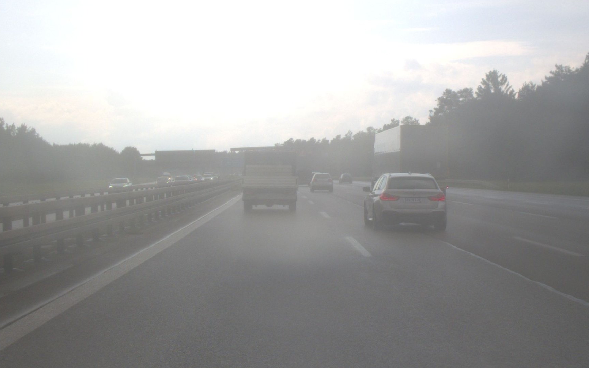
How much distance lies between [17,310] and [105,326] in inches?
63.9

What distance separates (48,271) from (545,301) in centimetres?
763

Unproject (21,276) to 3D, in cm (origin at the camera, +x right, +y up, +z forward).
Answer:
(-395, -132, 1683)

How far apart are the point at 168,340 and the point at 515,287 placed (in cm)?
604

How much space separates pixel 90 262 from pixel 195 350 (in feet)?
32.2

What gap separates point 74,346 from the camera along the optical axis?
33.0 feet

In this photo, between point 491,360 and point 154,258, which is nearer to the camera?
point 491,360

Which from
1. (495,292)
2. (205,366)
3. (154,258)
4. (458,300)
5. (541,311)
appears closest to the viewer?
(205,366)

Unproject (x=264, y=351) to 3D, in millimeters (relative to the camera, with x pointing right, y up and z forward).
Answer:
(-253, -1414, 9880)

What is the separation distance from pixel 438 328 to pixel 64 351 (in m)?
3.63

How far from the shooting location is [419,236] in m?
27.4

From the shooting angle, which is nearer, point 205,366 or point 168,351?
point 205,366

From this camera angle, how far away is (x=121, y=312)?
12601 millimetres

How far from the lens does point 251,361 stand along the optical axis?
31.1 feet

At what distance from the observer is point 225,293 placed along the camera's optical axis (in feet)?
48.0

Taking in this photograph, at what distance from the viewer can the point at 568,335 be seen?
1089cm

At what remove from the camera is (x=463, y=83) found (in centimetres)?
6048

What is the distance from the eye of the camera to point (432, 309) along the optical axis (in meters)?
13.0

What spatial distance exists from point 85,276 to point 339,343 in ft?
24.3

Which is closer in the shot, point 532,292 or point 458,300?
point 458,300

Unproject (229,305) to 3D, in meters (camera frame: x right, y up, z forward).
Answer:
(-0.73, -1.36, 13.07)

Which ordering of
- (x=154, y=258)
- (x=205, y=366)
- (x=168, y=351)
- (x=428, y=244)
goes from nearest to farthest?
(x=205, y=366) → (x=168, y=351) → (x=154, y=258) → (x=428, y=244)

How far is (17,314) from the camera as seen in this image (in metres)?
12.7
